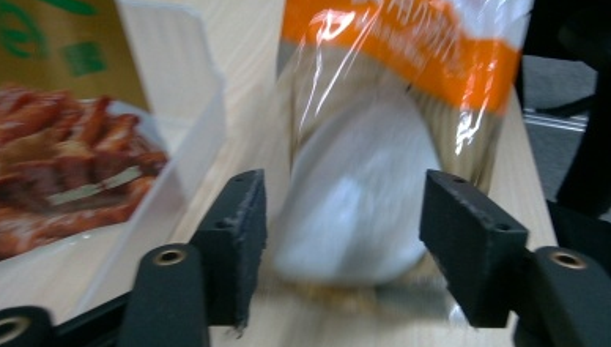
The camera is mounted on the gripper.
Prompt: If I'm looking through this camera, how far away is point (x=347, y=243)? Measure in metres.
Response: approximately 0.151 metres

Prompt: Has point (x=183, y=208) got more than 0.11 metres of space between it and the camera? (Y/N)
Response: Y

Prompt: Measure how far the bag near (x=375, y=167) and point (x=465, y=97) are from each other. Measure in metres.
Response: approximately 0.052 metres

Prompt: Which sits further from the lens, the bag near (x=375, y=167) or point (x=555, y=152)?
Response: point (x=555, y=152)

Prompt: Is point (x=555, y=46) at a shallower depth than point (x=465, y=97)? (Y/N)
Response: N

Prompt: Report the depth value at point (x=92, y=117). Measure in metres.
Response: approximately 0.164 metres

